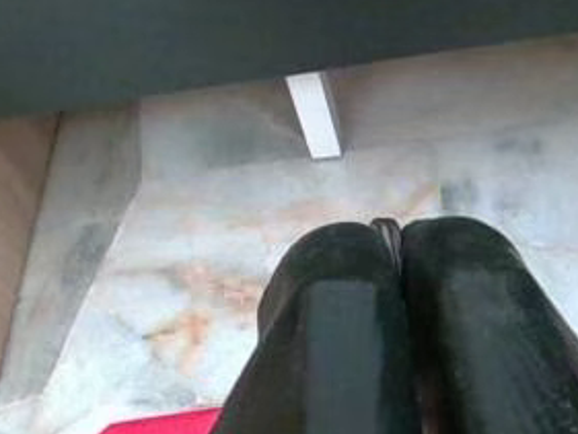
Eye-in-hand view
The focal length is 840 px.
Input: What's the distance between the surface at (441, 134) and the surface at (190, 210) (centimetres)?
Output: 31.8 centimeters
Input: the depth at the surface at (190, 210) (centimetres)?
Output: 102.3 centimeters
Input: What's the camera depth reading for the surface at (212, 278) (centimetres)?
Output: 94.9 centimeters
